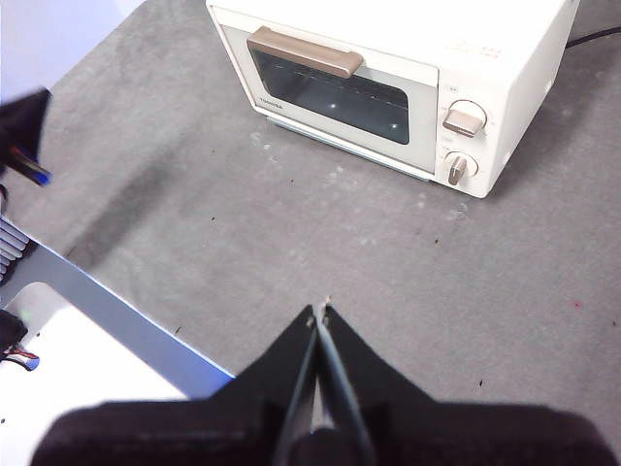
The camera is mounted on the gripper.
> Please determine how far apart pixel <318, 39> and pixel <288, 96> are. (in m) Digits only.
0.146
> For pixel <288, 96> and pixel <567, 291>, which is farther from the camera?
pixel <288, 96>
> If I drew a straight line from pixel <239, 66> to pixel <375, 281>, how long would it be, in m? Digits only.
0.339
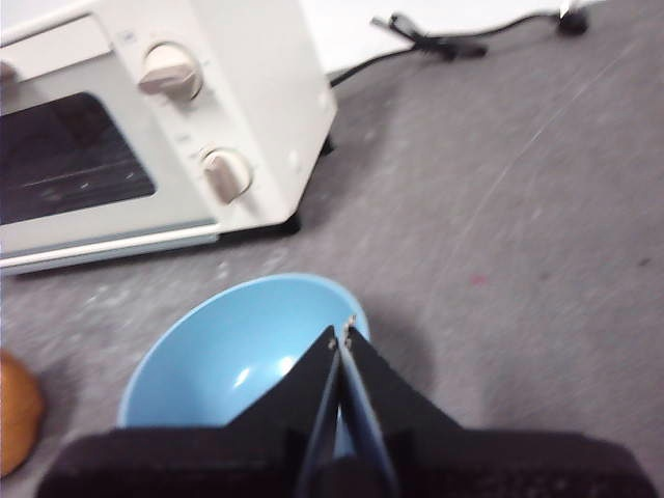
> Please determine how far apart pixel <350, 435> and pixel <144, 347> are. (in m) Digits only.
0.281
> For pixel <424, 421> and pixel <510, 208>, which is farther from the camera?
pixel <510, 208>
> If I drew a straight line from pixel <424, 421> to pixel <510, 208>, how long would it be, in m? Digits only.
0.289
